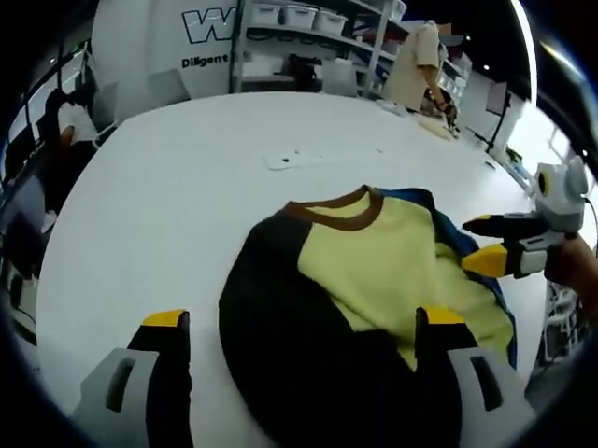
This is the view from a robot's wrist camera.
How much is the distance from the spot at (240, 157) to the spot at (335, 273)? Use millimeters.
244
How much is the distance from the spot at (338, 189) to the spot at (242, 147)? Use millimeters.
190
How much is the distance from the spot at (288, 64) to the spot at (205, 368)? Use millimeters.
2597
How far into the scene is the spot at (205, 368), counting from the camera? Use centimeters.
10.8
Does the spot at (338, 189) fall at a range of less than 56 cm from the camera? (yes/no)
yes
